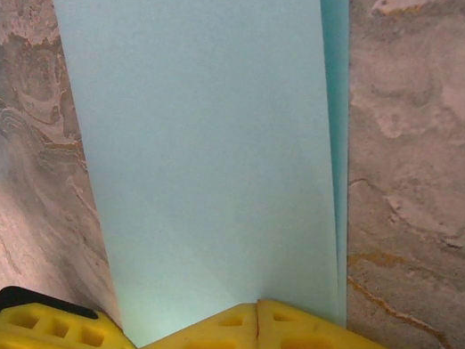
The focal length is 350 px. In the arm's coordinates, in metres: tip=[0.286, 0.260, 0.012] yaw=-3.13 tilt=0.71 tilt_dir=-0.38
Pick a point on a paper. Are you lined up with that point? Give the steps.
Paper: at (197, 70)
Going straight down, the gripper lands at: (263, 316)
Error right in the image ≈ -0.018 m
Error up in the image ≈ 0.066 m
Image right, in the arm's axes = (cos(yaw), sin(yaw)) = (cos(-3.13), sin(-3.13)) = (-1.000, -0.012)
Image up, in the arm's axes = (-sin(yaw), cos(yaw)) = (0.012, -1.000)
Move = error right × image right + error up × image up = -0.018 × (-1.000, -0.012) + 0.066 × (0.012, -1.000) = (0.019, -0.066) m
New position = tip + move = (0.286, 0.260) + (0.019, -0.066) = (0.305, 0.194) m
Distance to move = √(0.019² + (-0.066)²) = 0.069 m
Lined up (within 0.02 m)? 0.069 ≥ 0.02, so no
